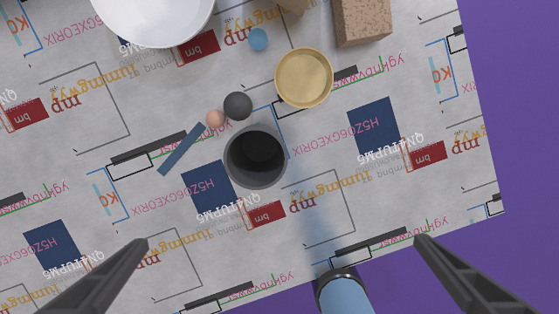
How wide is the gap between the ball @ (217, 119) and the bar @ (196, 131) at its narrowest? 1.0 centimetres
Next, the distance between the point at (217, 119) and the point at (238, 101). 4.5 centimetres
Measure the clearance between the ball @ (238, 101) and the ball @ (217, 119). 0.5 centimetres
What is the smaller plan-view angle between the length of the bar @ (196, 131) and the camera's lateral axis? 47°
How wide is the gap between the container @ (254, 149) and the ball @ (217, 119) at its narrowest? 2.9 centimetres
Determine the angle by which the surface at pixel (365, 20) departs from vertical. 90°
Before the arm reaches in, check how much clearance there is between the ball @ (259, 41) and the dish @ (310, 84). 2.8 centimetres
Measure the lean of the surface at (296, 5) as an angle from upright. 0°
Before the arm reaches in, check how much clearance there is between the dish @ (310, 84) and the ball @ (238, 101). 4.0 centimetres
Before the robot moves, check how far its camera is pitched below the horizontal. 79°
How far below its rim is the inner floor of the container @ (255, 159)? 12.2 centimetres
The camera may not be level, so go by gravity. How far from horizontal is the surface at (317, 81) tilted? 0°
